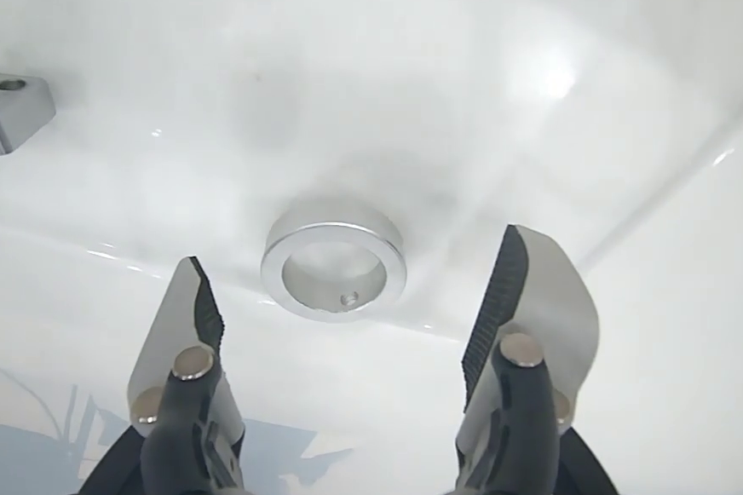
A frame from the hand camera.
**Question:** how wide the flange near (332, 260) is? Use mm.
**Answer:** Looks like 53 mm.

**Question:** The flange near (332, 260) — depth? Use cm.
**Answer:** The depth is 16.7 cm.

